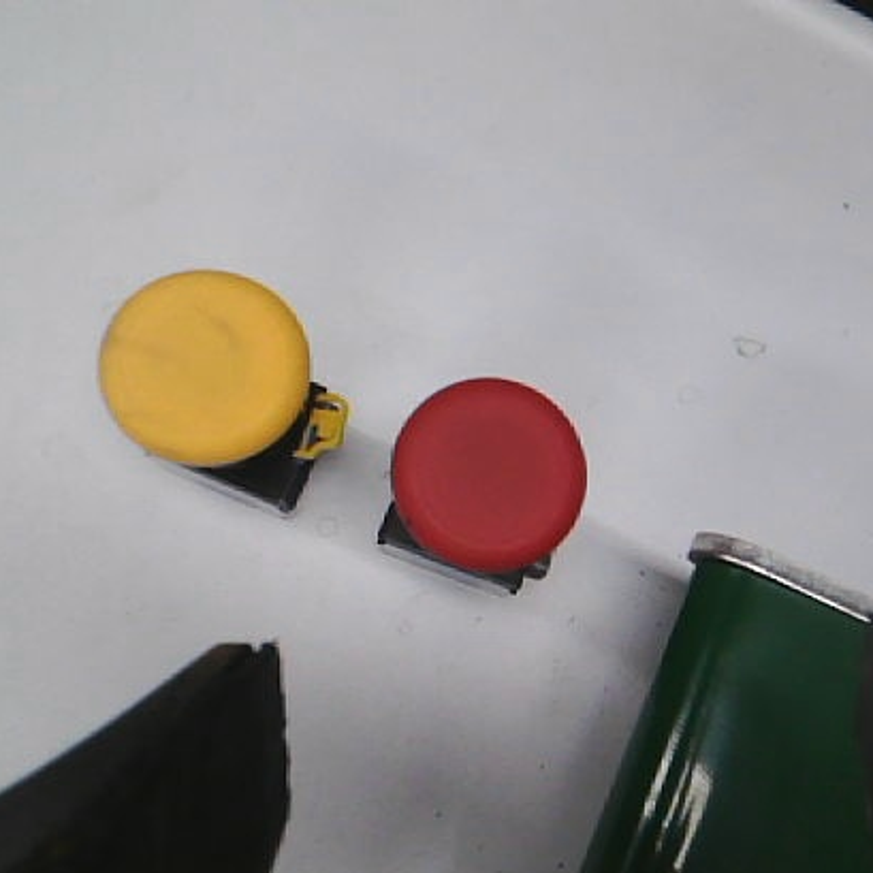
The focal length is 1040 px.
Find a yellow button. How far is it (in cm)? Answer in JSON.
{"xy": [208, 351], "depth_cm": 20.0}
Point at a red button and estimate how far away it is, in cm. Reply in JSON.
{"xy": [491, 470], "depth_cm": 20.4}
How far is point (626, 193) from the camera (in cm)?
30.5
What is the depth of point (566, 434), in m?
0.209
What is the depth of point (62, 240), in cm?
27.4
